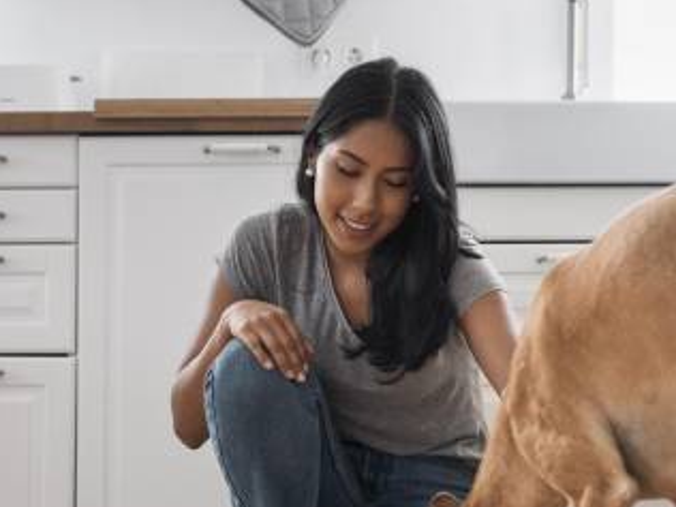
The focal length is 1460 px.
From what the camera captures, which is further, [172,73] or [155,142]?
[172,73]

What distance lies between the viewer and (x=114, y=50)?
3.98m

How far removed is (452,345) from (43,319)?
1184 millimetres

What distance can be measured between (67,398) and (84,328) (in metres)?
0.15

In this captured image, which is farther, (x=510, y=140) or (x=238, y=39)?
(x=238, y=39)

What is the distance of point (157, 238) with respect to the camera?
3.08 m

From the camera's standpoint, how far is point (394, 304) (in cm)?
211

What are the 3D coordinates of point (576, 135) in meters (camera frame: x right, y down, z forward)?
(0.49, -0.24, 2.95)

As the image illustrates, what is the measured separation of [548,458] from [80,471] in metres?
1.83

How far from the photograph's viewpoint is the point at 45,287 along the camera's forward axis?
122 inches

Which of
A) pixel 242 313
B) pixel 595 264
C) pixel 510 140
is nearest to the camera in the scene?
pixel 595 264

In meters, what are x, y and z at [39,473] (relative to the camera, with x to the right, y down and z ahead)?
(-0.61, 0.45, 3.06)

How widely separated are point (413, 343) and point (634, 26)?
211 centimetres

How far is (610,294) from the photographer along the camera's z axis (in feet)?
4.41

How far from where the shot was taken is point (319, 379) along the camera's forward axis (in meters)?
2.24

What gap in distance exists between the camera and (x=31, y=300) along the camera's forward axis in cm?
310

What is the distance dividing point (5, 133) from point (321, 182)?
130 cm

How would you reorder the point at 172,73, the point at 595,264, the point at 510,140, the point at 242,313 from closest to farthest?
1. the point at 595,264
2. the point at 242,313
3. the point at 510,140
4. the point at 172,73

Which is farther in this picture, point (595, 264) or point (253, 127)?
point (253, 127)

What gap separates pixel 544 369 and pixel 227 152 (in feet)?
5.75

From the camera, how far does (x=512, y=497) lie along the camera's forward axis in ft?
4.94

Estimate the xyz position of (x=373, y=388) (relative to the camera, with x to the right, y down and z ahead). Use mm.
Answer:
(54, 206, 2236)

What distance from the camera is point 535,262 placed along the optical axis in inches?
116
